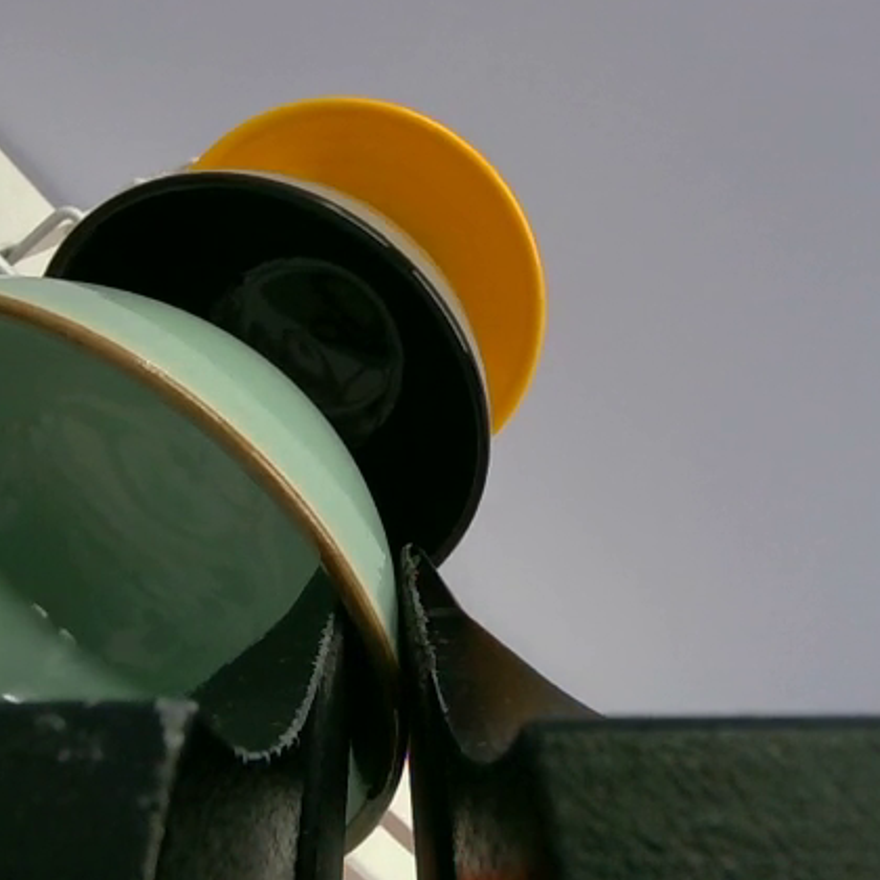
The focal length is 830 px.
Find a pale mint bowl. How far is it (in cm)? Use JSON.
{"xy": [59, 495], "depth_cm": 17.1}
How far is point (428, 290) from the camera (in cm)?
16.6
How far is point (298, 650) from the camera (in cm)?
9.4
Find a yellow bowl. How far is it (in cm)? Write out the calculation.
Location: (365, 149)
Edge pixels: (277, 108), (541, 340)
Apparent size = sqrt((541 - 277)**2 + (340 - 108)**2) = 351 px
True size ~ 10.5 cm
Depth = focal length * true size / apparent size = 830 * 10.5 / 351 = 24.8 cm
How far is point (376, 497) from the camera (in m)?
0.204
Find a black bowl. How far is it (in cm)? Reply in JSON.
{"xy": [258, 254], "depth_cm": 19.6}
